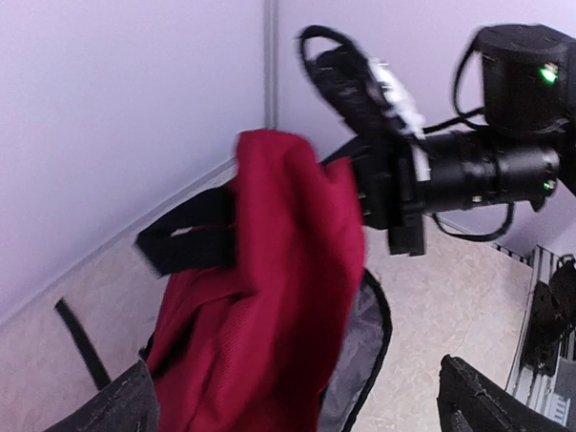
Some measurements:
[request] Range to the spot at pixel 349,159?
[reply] roughly 219 millimetres
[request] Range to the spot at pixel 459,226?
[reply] roughly 719 millimetres
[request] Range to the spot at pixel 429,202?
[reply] roughly 209 millimetres
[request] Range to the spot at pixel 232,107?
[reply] roughly 757 millimetres
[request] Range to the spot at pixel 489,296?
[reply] roughly 515 millimetres
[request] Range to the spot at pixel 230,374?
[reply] roughly 134 millimetres
